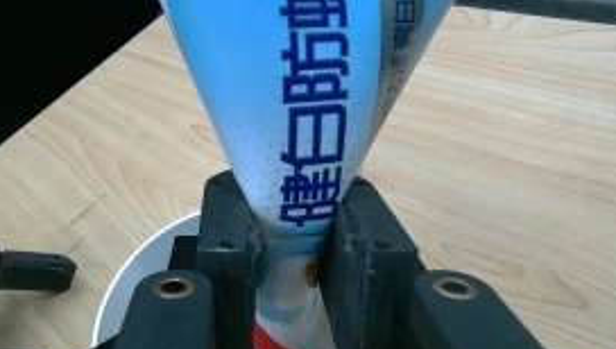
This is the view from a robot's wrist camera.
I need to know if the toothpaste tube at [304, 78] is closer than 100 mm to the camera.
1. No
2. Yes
2
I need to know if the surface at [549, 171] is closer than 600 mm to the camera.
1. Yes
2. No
1
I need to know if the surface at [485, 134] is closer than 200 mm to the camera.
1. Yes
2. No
2
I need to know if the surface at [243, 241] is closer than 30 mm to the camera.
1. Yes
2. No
2
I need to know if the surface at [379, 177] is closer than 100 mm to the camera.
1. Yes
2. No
2
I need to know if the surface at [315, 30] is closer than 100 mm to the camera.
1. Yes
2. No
1
